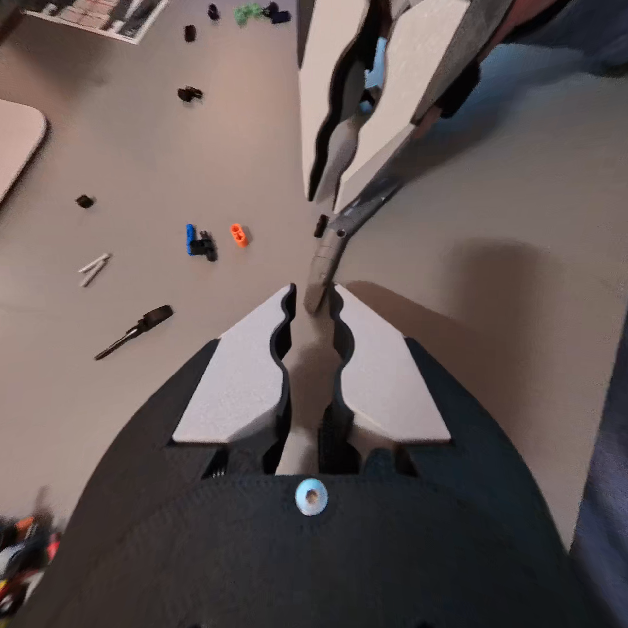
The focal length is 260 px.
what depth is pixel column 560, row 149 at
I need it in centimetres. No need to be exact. 18 cm.
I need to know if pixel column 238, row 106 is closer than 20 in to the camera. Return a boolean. True
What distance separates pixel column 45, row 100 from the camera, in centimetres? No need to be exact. 24 cm.
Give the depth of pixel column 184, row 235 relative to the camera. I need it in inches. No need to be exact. 8 in.
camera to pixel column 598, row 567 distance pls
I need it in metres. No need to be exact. 0.13 m.
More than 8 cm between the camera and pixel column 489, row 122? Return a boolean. True
